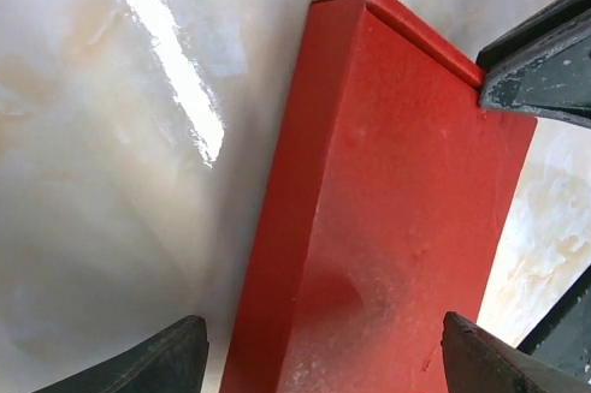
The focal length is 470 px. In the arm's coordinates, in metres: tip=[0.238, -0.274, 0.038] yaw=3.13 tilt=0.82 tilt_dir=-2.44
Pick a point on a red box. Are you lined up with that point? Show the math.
Red box: pixel (394, 176)
Going straight down, the gripper lands at: (322, 326)
Offset right in the picture: about 0.024 m
Offset up in the picture: about 0.045 m
Picture right, in the arm's axes = (cos(yaw), sin(yaw)) = (cos(3.13), sin(3.13)) = (-1.000, 0.012)
Picture up, in the arm's axes = (-sin(yaw), cos(yaw)) = (-0.012, -1.000)
Move = offset right * picture right + offset up * picture up = 0.024 * (-1.000, 0.012) + 0.045 * (-0.012, -1.000) = (-0.025, -0.045) m
Target = tip + move = (0.238, -0.274) + (-0.025, -0.045) = (0.213, -0.319) m
Length of the move = sqrt((-0.025)^2 + (-0.045)^2) = 0.051 m
Lined up (within 0.02 m)? 0.051 >= 0.02, so no
